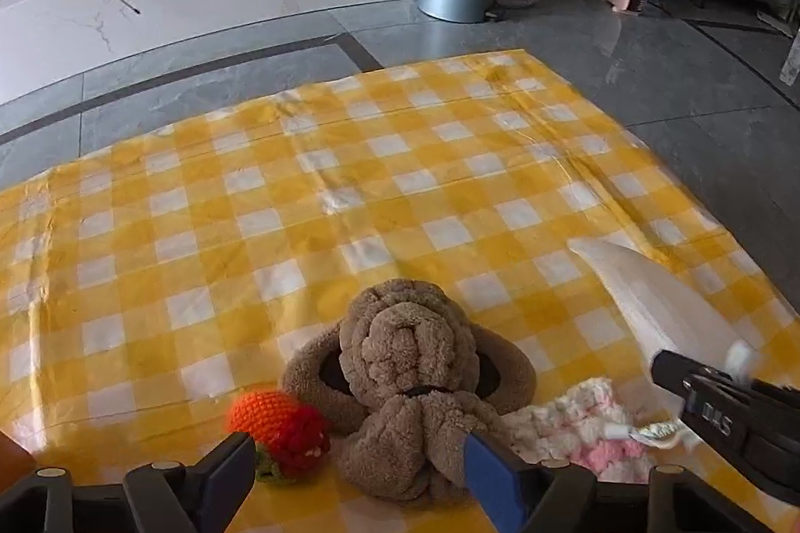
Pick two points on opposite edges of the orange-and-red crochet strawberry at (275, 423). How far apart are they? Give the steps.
Physical size ≈ 5.0 cm
Edge pixels: (252, 390), (311, 473)
Size in the image = √((311 - 252)² + (473 - 390)²) = 102 px
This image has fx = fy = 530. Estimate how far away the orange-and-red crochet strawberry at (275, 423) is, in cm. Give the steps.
Distance = focal length · physical size / size in the image = 530 · 5.0 / 102 = 26.0 cm
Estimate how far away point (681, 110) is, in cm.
121.0
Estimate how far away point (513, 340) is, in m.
0.318
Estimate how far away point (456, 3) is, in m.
1.373
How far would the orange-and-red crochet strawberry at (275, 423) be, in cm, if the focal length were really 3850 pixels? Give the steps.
Distance = focal length · physical size / size in the image = 3850 · 5.0 / 102 = 188.7 cm
